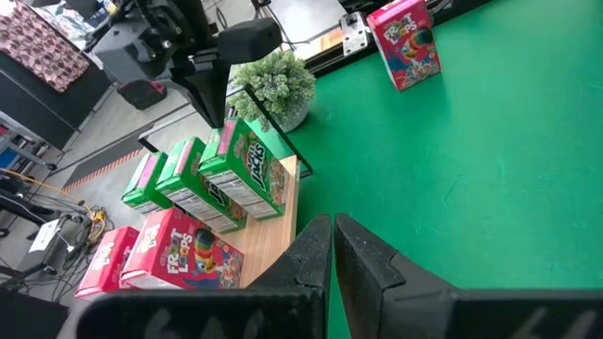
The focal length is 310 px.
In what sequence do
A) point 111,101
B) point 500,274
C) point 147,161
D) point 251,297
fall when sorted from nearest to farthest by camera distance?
point 251,297 < point 500,274 < point 147,161 < point 111,101

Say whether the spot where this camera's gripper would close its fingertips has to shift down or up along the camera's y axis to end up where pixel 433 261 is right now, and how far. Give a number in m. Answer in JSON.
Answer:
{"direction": "down", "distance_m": 0.073}

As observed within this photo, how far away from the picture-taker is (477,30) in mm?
489

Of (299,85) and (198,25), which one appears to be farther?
(299,85)

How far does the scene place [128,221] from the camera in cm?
233.3

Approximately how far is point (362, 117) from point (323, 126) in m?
0.071

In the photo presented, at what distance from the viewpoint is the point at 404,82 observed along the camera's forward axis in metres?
0.480

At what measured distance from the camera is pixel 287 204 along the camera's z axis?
405 millimetres

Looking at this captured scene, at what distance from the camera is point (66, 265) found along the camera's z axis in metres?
2.437

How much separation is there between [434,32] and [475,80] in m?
0.162

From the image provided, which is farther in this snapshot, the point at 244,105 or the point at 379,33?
the point at 244,105

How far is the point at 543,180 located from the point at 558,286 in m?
0.108

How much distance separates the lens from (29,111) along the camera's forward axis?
165.47 inches

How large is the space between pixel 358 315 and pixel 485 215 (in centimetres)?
30.0

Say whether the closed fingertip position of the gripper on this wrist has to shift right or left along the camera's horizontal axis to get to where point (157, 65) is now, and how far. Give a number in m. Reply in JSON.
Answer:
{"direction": "left", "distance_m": 0.130}

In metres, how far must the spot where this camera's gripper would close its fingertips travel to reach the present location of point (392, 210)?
0.283

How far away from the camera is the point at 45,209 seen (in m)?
2.809

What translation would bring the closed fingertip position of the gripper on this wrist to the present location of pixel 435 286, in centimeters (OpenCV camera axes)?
(1.5, 0.3, -5.2)

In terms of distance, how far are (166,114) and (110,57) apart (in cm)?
345.2

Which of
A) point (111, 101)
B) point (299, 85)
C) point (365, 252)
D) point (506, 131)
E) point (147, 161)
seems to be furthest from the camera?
point (111, 101)

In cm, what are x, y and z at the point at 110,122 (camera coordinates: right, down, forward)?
(-271.2, -69.5, 424.1)

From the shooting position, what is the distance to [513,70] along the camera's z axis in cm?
40.8

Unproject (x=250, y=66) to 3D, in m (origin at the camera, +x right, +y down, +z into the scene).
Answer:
(-0.089, -0.175, 0.503)

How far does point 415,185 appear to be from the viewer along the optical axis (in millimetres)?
378

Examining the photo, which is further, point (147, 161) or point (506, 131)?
point (147, 161)

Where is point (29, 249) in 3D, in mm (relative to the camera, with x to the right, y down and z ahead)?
(-2557, 714, 2812)

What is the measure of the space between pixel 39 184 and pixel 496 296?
4567mm
